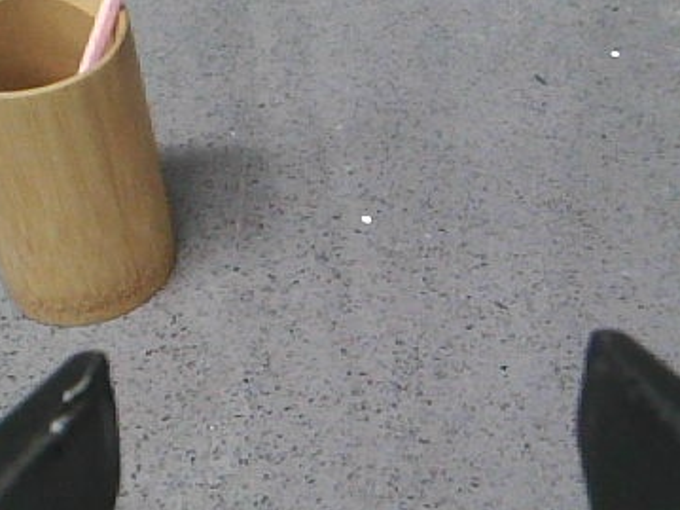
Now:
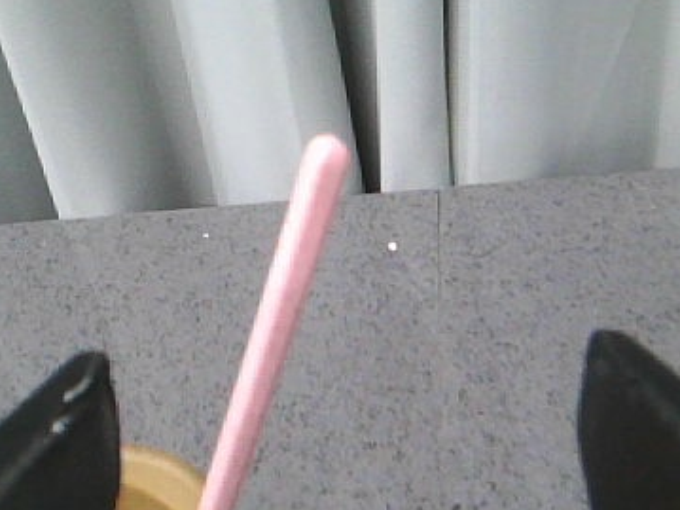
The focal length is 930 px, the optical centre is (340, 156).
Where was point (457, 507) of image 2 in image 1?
[262, 106]
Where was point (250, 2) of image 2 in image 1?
out of view
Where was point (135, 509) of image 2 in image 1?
[63, 15]
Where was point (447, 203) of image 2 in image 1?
out of view
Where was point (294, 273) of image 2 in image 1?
out of view
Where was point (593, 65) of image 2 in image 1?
out of view
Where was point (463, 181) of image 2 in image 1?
out of view
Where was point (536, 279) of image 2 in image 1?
out of view
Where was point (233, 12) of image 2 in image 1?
out of view
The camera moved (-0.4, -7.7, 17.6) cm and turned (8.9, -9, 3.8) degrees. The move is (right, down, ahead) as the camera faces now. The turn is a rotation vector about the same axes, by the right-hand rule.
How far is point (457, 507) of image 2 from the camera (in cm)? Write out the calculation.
Same point in image 1: (262, 106)
Lens distortion: small
With the camera's turn undone = (262, 106) rotated by (-8.9, 9, -3.8) degrees = (410, 251)
Disparity in y = 251 − 507 = -256 px
Pixels from centre = 251 − 156 = 95 px
Depth = (focal length × move down − pixels from centre × move ahead) / disparity = (930 × (-7.7) − 95 × 17.6) / (-256) = (-7161 − 1672) / (-256) = -8833 / (-256) = 34.5 cm
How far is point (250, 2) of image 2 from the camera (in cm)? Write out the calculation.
Same point in image 1: out of view, so can't triangulate
Depth by eye ≈ 48.6 cm
